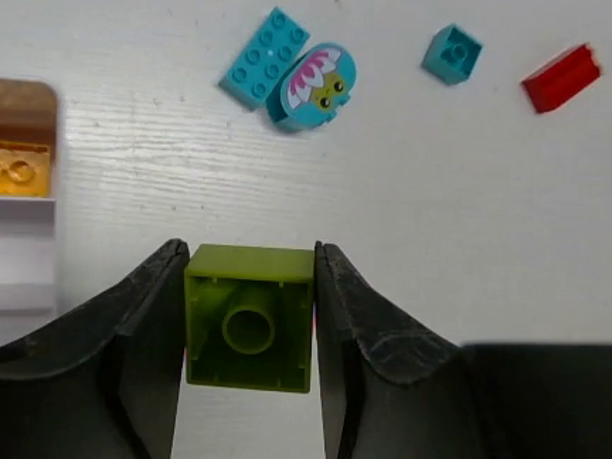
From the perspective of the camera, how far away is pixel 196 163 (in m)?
0.372

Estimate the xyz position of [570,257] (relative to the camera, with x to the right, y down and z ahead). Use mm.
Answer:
(225, 23, 488)

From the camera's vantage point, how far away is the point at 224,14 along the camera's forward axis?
37.7cm

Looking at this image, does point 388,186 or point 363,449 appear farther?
point 388,186

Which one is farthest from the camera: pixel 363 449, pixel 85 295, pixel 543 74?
pixel 543 74

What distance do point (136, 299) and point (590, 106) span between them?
0.501 meters

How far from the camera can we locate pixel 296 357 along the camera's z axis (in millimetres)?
143

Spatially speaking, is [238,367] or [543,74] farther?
[543,74]

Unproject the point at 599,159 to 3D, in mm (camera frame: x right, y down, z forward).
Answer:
(259, -62, 501)

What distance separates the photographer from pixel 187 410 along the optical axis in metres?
0.373

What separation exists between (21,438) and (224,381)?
0.091 meters

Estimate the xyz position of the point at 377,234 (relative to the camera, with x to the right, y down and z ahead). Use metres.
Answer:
(0.053, 0.003, 0.422)

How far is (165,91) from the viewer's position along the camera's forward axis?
36.3 cm

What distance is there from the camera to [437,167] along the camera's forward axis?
440mm

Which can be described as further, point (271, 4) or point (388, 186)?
point (388, 186)

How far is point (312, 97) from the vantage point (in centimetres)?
36.7

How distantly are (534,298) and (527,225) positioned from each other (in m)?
0.060

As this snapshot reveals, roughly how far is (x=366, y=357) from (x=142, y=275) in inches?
2.26

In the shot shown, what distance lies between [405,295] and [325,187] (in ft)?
0.342

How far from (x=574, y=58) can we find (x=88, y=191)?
1.302 ft

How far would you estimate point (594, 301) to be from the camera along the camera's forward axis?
1.634ft

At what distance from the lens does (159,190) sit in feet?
1.192

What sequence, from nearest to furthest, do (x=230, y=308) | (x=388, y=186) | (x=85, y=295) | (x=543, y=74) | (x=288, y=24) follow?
1. (x=230, y=308)
2. (x=85, y=295)
3. (x=288, y=24)
4. (x=388, y=186)
5. (x=543, y=74)
